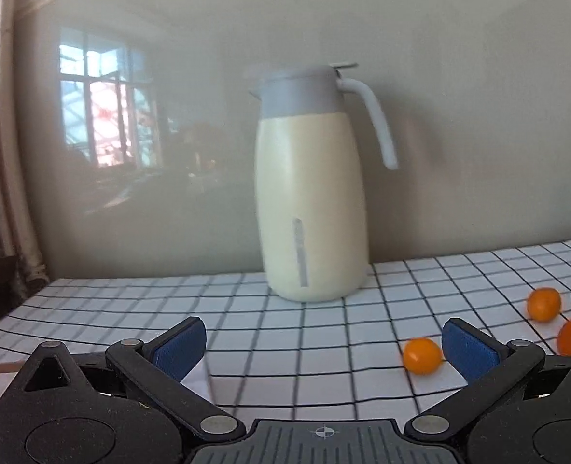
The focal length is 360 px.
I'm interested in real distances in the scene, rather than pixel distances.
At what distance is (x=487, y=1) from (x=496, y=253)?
0.407 m

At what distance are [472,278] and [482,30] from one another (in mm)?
381

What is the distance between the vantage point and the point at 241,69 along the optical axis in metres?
0.498

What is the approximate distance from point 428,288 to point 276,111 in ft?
0.911

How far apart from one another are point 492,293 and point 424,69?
0.330 m

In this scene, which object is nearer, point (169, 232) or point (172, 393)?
point (172, 393)

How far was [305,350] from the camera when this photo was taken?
13.17 inches

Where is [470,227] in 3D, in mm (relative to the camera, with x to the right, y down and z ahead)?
(290, -8, 516)

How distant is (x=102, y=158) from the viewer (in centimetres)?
55.9

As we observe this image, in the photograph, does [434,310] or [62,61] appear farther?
[62,61]

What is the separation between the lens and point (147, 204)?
0.570m

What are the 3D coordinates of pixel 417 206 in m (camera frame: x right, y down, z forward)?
(0.198, -0.038, 0.519)

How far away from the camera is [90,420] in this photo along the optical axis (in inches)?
2.28

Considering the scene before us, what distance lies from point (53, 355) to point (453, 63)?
567mm

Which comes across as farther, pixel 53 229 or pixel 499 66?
pixel 53 229

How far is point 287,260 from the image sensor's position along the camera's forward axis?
1.350ft

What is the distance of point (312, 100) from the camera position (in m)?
0.372

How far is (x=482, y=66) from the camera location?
451 millimetres

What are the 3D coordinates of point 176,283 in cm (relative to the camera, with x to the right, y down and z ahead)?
(-16.5, 7.6, 52.5)

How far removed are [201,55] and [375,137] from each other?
29.2cm

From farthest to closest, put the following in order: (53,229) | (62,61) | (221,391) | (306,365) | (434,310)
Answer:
(53,229)
(62,61)
(434,310)
(306,365)
(221,391)

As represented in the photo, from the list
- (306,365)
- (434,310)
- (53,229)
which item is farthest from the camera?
(53,229)

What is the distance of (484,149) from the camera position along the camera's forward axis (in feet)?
1.589
